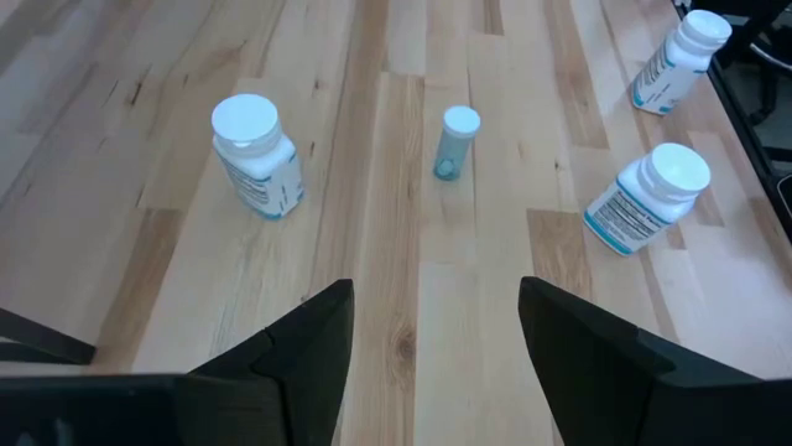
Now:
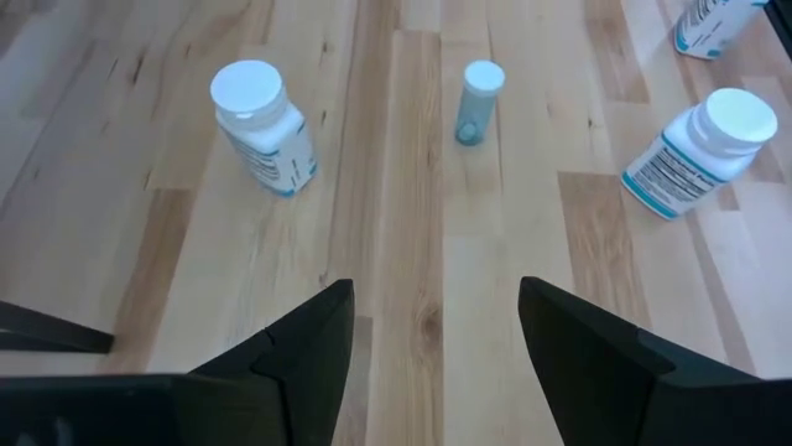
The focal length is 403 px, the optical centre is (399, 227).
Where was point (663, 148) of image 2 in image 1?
[618, 191]
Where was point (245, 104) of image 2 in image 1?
[243, 134]
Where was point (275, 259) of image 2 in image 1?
[260, 279]
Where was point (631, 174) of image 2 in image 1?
[591, 213]
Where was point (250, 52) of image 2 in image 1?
[246, 85]
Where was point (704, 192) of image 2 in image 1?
[653, 232]
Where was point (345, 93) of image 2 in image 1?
[334, 127]
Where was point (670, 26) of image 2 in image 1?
[628, 84]
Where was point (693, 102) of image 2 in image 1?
[646, 151]
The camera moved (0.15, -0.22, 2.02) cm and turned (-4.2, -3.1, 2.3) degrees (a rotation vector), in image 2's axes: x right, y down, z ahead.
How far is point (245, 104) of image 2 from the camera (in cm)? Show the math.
In image 1: (243, 134)
Lens distortion: small
Corrected for the turn = (243, 134) rotated by (4.2, 3.1, -2.3) degrees = (261, 110)
Parallax in x = 261 - 245 = 16 px
Pixels from centre = 261 - 399 = -138 px
Depth = (focal length × move right - pixels from centre × move ahead) / parallax = (403 × 0.15 - (-138) × 2.02) / 16 = (60.45 - (-278.76)) / 16 = 339.21 / 16 = 21.2 cm
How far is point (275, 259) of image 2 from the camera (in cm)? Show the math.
In image 1: (260, 279)
Lens distortion: small
Corrected for the turn = (260, 279) rotated by (4.2, 3.1, -2.3) degrees = (286, 254)
Parallax in x = 286 - 275 = 11 px
Pixels from centre = 286 - 399 = -113 px
Depth = (focal length × move right - pixels from centre × move ahead) / parallax = (403 × 0.15 - (-113) × 2.02) / 11 = (60.45 - (-228.26)) / 11 = 288.71 / 11 = 26.2 cm
